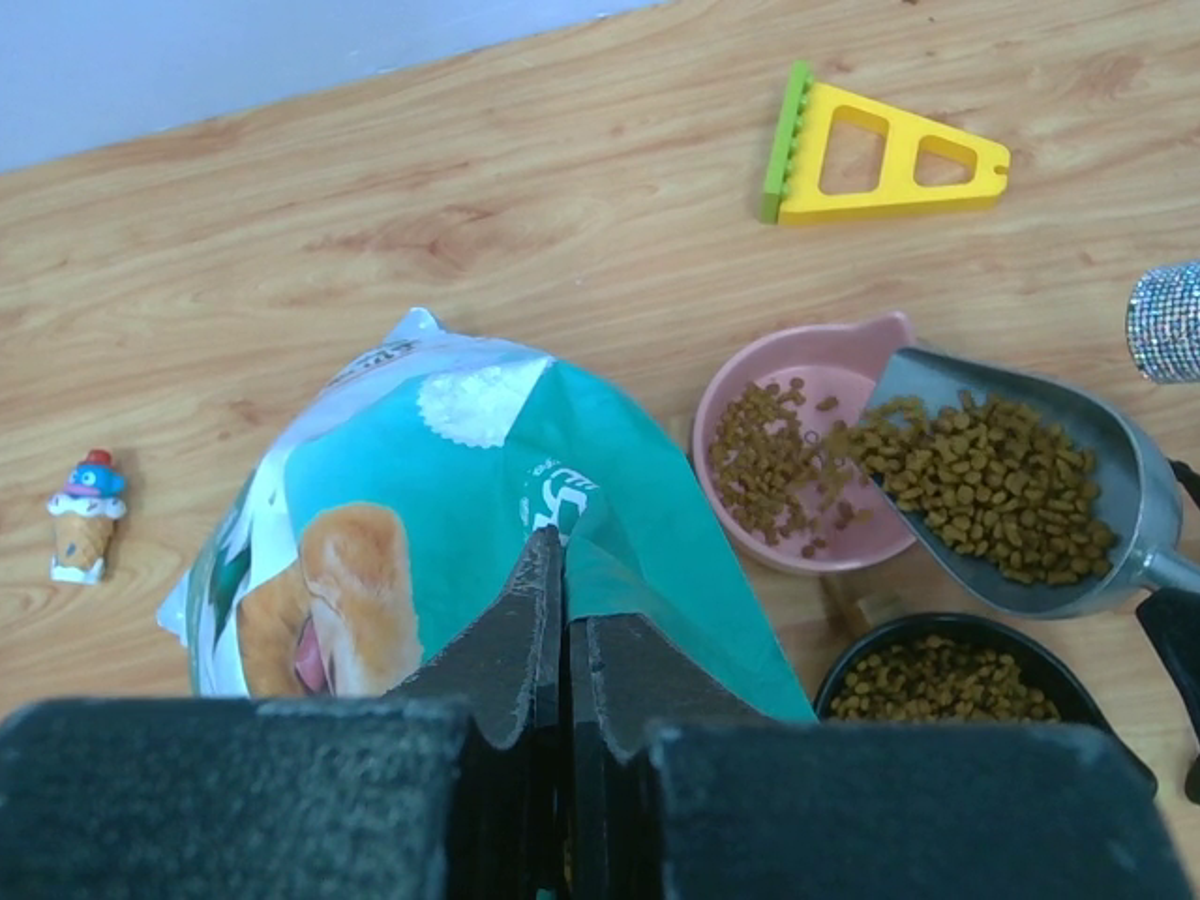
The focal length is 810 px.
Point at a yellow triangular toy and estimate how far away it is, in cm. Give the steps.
Location: (799, 205)
Edges: (775, 139), (998, 197)
Size in pixels = √((998 - 775)² + (197 - 139)²) = 230 px
Physical size ≈ 13.2 cm
Distance = focal length × physical size / size in pixels = 810 × 13.2 / 230 = 46.5 cm
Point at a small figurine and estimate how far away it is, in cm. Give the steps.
Location: (87, 507)
Edges: (86, 456), (86, 584)
Size in pixels = 584 - 456 = 128 px
Physical size ≈ 7.5 cm
Distance = focal length × physical size / size in pixels = 810 × 7.5 / 128 = 47.5 cm
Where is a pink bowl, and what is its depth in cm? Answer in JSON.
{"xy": [825, 355], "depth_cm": 42.6}
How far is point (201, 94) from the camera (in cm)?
56.9
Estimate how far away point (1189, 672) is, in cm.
21.3
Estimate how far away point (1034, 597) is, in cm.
27.3
